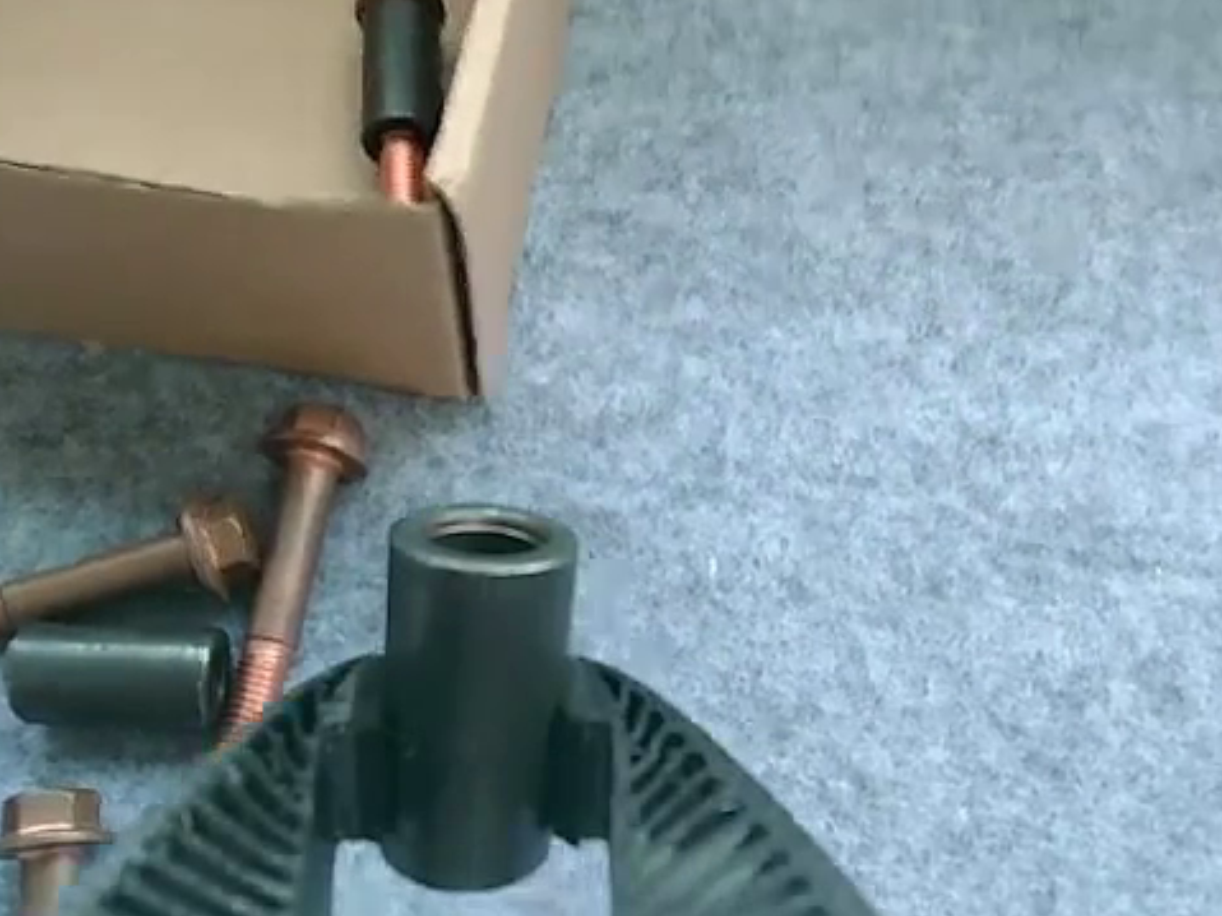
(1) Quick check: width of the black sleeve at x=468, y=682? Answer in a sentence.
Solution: A grasp on the black sleeve at x=468, y=682 requires a jaw opening of about 1.8 centimeters.
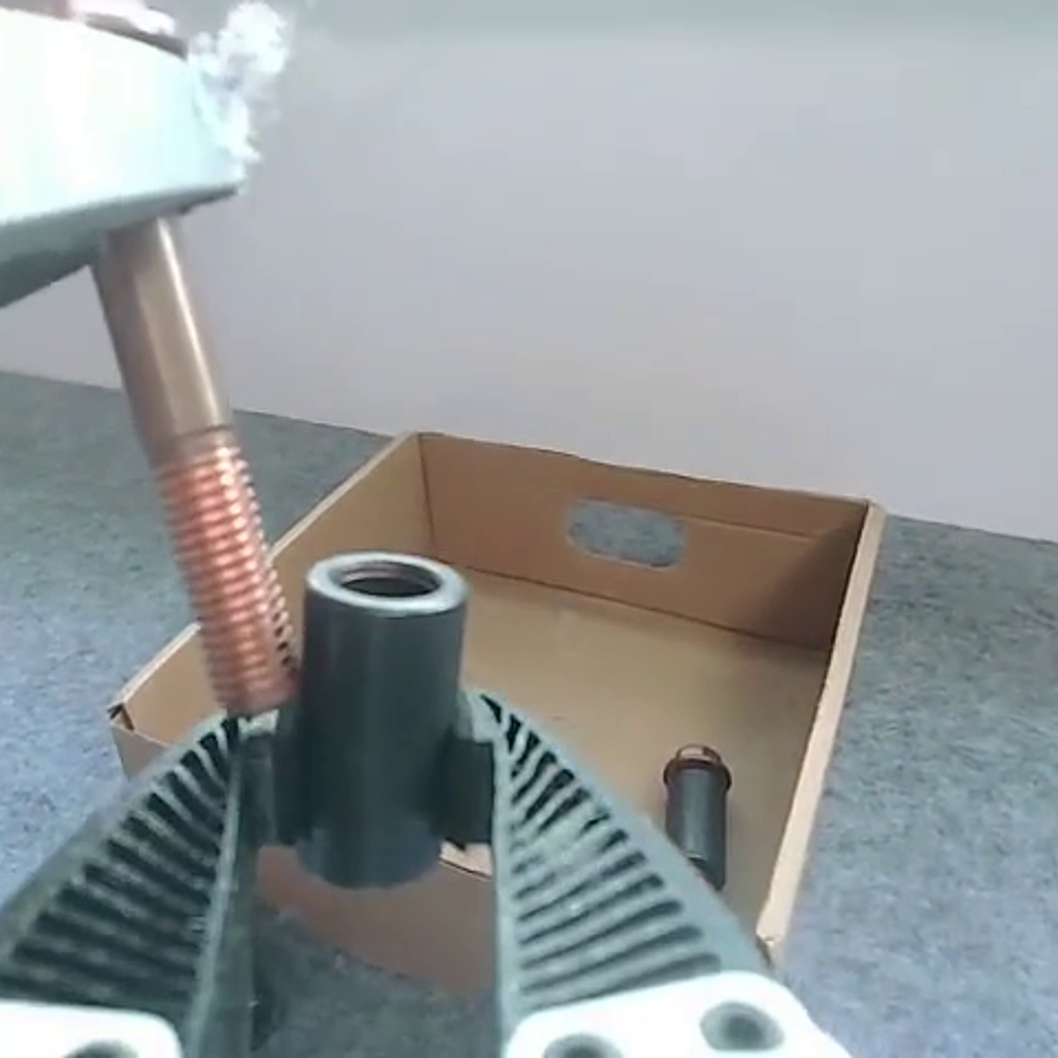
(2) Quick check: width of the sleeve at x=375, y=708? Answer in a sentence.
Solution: A grasp on the sleeve at x=375, y=708 requires a jaw opening of about 2.3 centimeters.
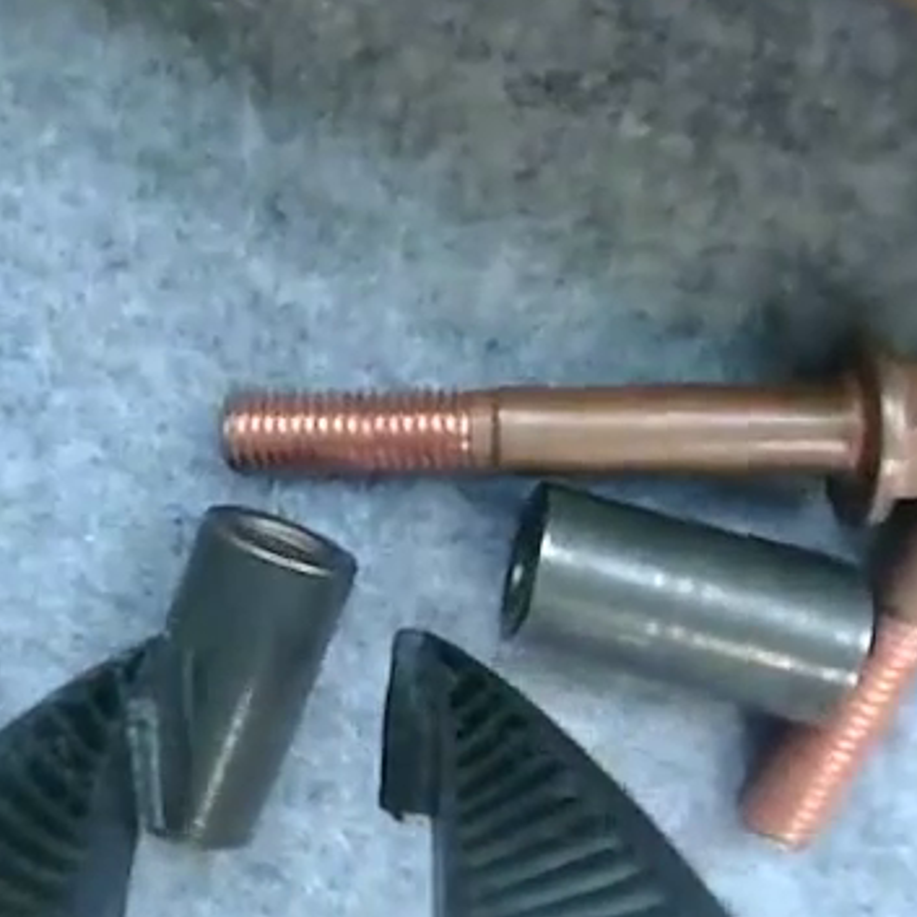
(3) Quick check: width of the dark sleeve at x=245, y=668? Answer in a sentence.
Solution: A grasp on the dark sleeve at x=245, y=668 requires a jaw opening of about 1.6 centimeters.
